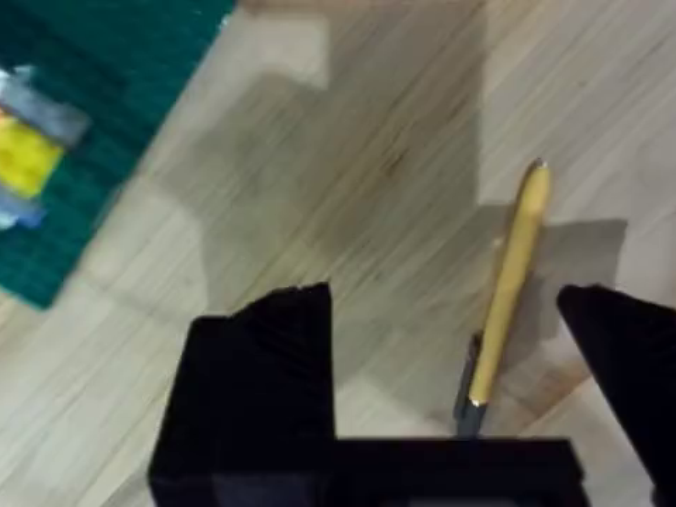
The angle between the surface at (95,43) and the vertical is 88 degrees.
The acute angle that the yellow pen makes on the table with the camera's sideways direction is 81 degrees.
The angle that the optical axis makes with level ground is 68 degrees.
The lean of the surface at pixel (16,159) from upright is 89 degrees.
